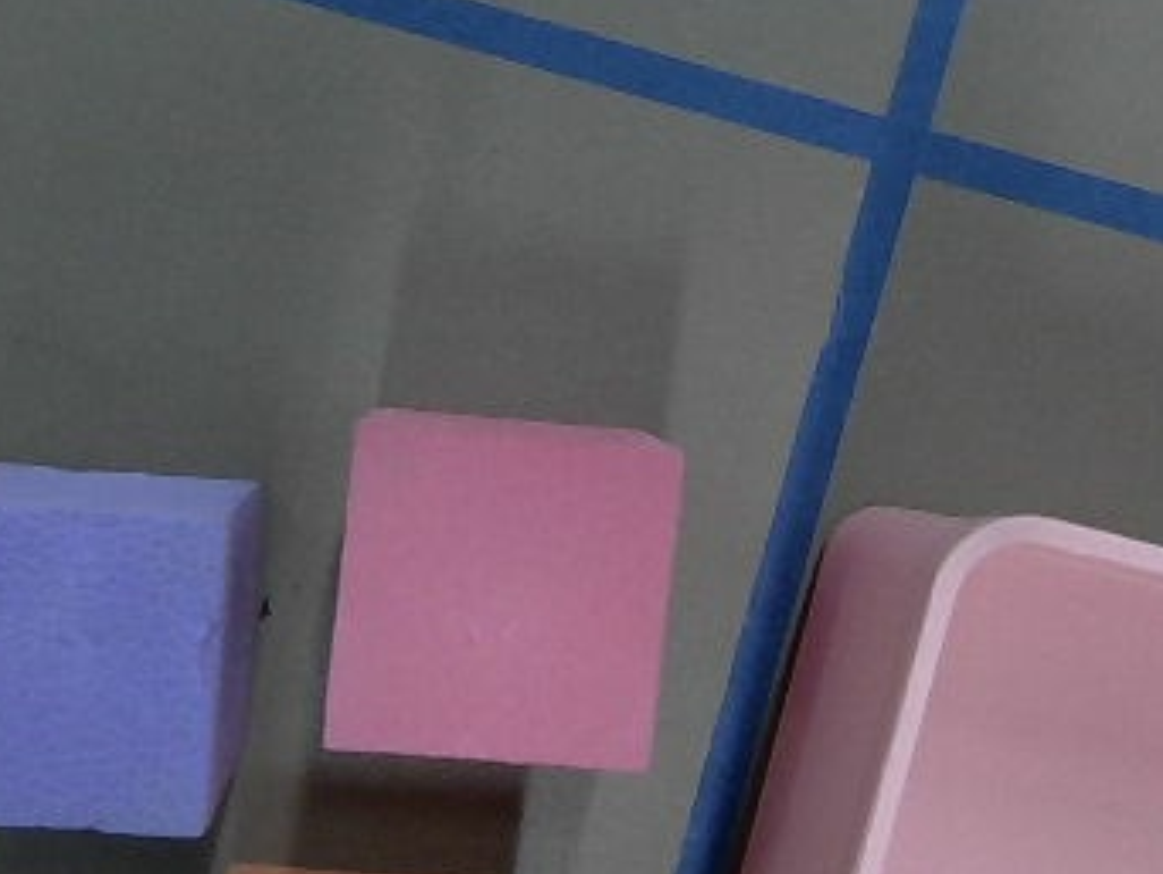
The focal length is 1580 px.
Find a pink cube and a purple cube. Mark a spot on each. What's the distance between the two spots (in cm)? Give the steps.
Pink cube: pixel (508, 542), depth ≈ 28.2 cm
Purple cube: pixel (69, 610), depth ≈ 27.8 cm
Difference across the image ≈ 7.8 cm
Depth difference = 28.2 - 27.8 = 0.4 cm
Total distance = √(difference across the image² + depth difference²) = √(7.8² + 0.4²) = 7.8 cm
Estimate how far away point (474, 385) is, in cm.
33.9
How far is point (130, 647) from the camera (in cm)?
27.9
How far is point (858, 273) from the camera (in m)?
0.34
